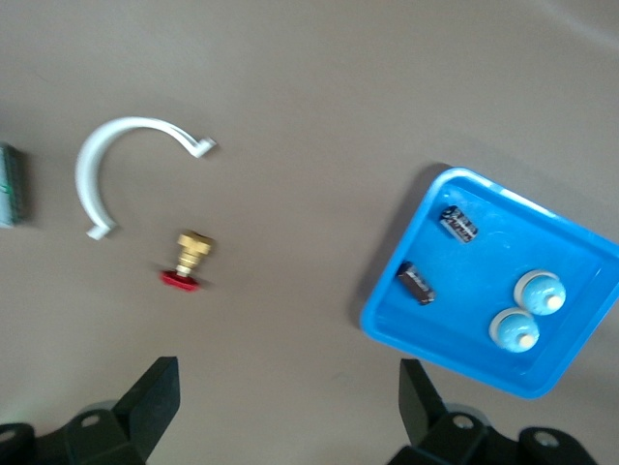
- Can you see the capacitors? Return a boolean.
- true
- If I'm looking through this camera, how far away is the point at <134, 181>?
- approximately 48.4 centimeters
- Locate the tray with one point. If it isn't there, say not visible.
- <464, 321>
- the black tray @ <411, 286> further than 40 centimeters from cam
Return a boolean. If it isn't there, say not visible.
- not visible
